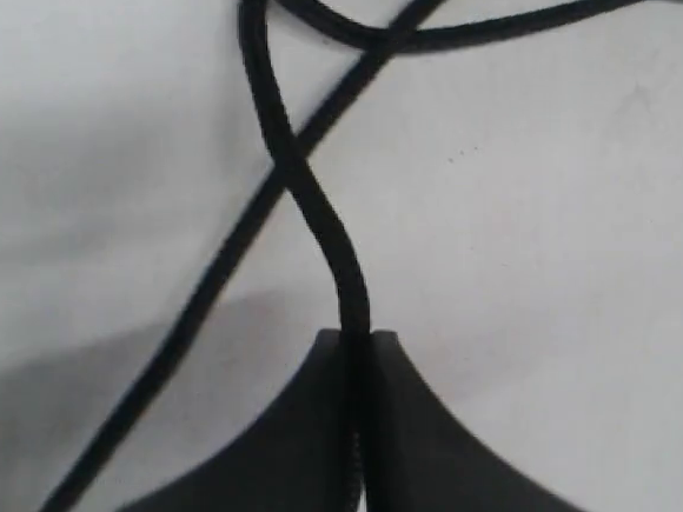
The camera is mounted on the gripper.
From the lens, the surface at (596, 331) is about 24 cm away.
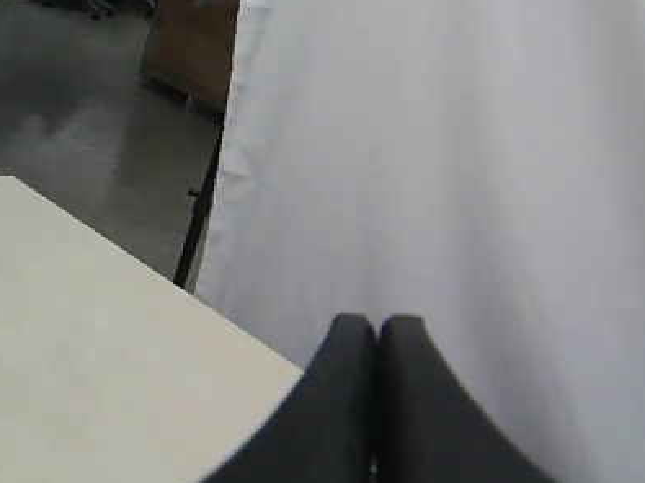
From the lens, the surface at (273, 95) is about 123 cm away.
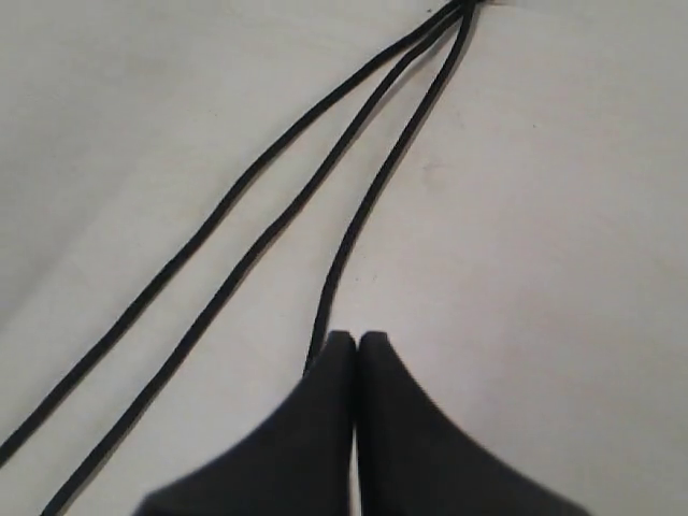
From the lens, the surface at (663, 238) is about 29 cm away.
